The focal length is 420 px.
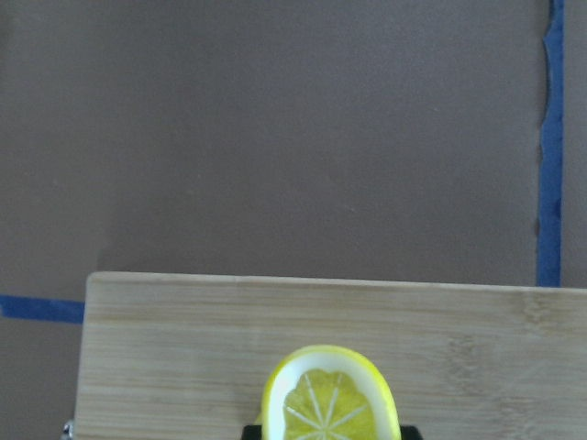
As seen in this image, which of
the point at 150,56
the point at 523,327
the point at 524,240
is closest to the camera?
the point at 523,327

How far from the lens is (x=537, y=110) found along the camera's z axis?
0.195 metres

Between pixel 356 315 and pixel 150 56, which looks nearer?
pixel 356 315

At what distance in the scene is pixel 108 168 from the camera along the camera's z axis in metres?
0.204

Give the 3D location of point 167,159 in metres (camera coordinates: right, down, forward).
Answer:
(-0.061, -0.029, 0.203)

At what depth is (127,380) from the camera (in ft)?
0.570

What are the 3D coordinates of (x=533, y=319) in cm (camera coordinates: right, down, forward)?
(9.5, 4.0, 16.8)

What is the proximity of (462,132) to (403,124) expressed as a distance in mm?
27

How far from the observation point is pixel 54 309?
0.197 m

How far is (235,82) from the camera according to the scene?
20.6 cm

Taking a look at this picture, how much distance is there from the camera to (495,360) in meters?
0.167

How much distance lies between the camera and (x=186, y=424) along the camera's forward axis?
17.1 cm

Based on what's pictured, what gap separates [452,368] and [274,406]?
0.079m

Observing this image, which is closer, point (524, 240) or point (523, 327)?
point (523, 327)

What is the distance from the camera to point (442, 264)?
0.190 metres

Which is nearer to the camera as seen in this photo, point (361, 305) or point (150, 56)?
point (361, 305)

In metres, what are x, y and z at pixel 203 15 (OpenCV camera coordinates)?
(-0.046, -0.101, 0.211)

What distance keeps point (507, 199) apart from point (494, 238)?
1.9 cm

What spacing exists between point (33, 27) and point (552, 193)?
26.5cm

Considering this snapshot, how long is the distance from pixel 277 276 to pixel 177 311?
0.046 meters

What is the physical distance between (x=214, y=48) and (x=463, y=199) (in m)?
0.139

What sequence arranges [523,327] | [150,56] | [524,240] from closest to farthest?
[523,327]
[524,240]
[150,56]

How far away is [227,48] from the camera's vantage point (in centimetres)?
20.8
